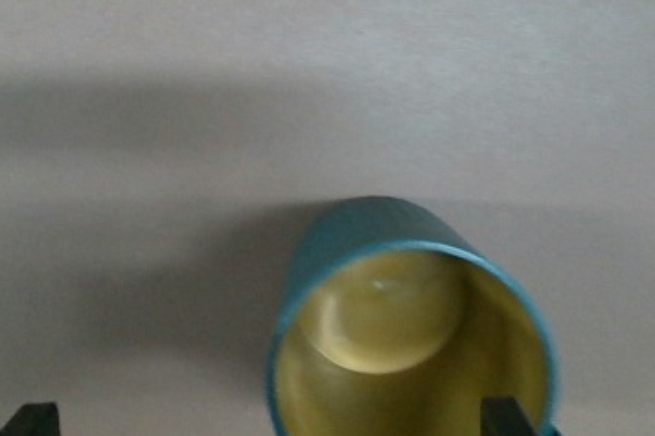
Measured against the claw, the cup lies right.
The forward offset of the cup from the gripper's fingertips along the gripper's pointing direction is 4.8 inches.
